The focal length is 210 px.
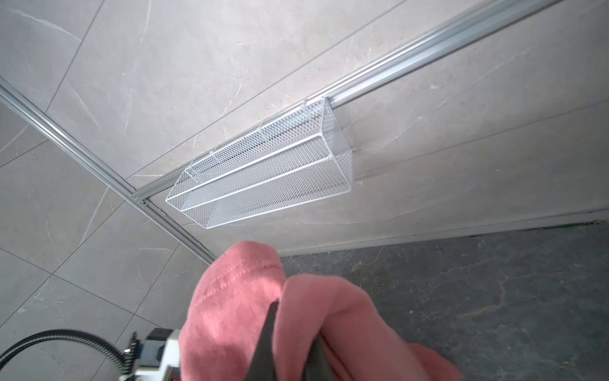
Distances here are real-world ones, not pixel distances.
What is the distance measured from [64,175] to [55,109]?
178 mm

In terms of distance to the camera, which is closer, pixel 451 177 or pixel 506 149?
pixel 506 149

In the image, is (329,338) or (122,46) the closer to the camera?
(329,338)

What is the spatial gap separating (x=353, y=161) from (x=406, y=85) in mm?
168

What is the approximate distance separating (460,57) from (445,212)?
0.328 m

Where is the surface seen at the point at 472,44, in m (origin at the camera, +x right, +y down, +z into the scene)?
(0.261, -0.196, 0.307)

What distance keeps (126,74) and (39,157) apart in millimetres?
411

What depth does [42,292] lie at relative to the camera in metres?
0.560

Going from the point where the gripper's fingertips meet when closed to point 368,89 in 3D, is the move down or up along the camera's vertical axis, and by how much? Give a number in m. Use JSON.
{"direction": "up", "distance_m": 0.210}

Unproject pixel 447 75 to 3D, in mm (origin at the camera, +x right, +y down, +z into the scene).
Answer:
(247, -170, 338)

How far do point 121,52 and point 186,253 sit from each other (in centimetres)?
69.8

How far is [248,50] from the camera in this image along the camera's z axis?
1.227 feet

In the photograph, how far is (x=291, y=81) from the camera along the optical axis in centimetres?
39.3

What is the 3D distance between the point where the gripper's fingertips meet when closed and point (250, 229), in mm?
685

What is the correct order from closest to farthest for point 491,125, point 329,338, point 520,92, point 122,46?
point 329,338 → point 520,92 → point 491,125 → point 122,46

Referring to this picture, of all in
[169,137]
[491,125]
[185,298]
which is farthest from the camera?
[185,298]

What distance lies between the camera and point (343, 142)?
0.409 metres

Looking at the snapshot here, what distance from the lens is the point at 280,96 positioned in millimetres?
417

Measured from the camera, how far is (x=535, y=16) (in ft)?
0.903

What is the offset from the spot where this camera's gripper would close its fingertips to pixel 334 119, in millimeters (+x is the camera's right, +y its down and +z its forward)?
(81, -175, 305)

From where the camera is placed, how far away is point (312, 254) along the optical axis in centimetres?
70.2

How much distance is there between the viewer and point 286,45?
0.356 meters

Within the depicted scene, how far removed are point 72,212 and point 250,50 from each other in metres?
0.701

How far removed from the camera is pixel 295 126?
41.7 cm

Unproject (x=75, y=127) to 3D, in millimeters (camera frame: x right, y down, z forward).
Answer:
(-612, -169, 607)

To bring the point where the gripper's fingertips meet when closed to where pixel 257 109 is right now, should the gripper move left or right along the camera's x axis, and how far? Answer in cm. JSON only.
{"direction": "left", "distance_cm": 7.1}

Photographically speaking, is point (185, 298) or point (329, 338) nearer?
point (329, 338)
